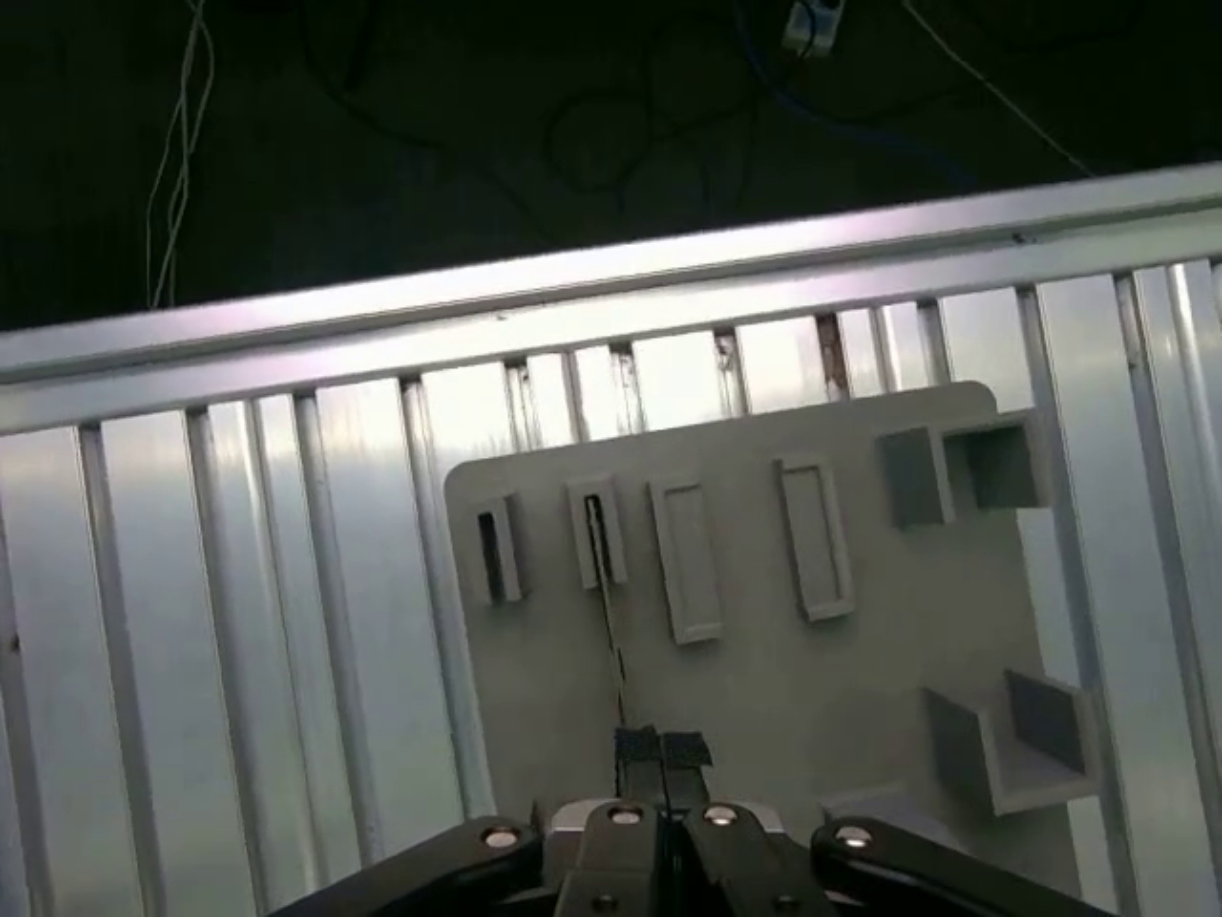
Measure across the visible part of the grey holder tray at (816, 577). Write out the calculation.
True size ≈ 20.6 cm
Opposite edges: (483, 723), (1034, 634)
Size in the image = √((1034 − 483)² + (723 − 634)²) = 558 px
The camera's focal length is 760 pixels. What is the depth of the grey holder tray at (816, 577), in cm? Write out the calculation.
Depth = focal length × true size ÷ size in the image = 760 × 20.6 ÷ 558 = 28.1 cm
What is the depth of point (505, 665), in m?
0.273
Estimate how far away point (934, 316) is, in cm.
29.3
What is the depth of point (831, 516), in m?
0.267
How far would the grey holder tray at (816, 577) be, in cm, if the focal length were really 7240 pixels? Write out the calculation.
Depth = focal length × true size ÷ size in the image = 7240 × 20.6 ÷ 558 = 267.3 cm
